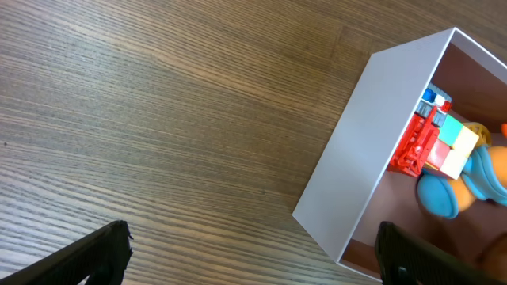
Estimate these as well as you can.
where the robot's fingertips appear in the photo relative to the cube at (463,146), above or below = Below.
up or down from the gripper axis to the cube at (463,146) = Down.
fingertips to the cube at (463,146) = 25.1 centimeters.
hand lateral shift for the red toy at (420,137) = 13.6 centimeters to the right.
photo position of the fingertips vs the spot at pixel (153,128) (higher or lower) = Lower.
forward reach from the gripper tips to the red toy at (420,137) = 11.9 centimeters.
